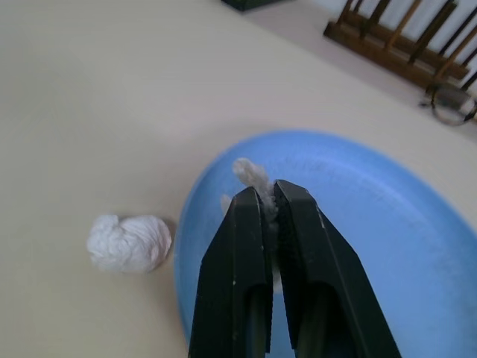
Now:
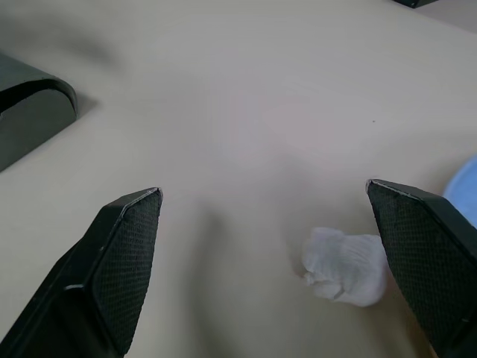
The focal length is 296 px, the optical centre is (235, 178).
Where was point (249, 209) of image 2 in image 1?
[56, 209]
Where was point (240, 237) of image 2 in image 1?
[44, 238]
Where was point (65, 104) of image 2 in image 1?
out of view
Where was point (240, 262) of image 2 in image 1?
[41, 261]
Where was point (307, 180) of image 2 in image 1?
[116, 176]
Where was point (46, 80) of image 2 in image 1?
out of view
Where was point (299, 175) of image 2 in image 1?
[109, 173]
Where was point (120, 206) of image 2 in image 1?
on the gripper
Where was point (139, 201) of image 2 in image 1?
on the gripper
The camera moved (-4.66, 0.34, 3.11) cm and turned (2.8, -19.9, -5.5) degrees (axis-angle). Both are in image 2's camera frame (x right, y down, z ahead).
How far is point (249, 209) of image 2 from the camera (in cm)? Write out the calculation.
Match in image 1: (56, 209)
Lens distortion: small
Without the rotation = (56, 209) rotated by (-2.8, 19.9, 5.5) degrees = (173, 208)
Shift in x = 173 - 249 = -76 px
Pixels from centre = 173 - 235 = -62 px
Depth = (focal length · move right - pixels from centre · move ahead) / shift = (296 · (-4.66) - (-62) · 3.11) / (-76) = (-1379.36 - (-192.82)) / (-76) = -1186.54 / (-76) = 15.6 cm
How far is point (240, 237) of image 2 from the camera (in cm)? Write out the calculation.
Match in image 1: (44, 238)
Lens distortion: small
Without the rotation = (44, 238) rotated by (-2.8, 19.9, 5.5) degrees = (161, 232)
Shift in x = 161 - 240 = -79 px
Pixels from centre = 161 - 235 = -74 px
Depth = (focal length · move right - pixels from centre · move ahead) / shift = (296 · (-4.66) - (-74) · 3.11) / (-79) = (-1379.36 - (-230.14)) / (-79) = -1149.22 / (-79) = 14.5 cm
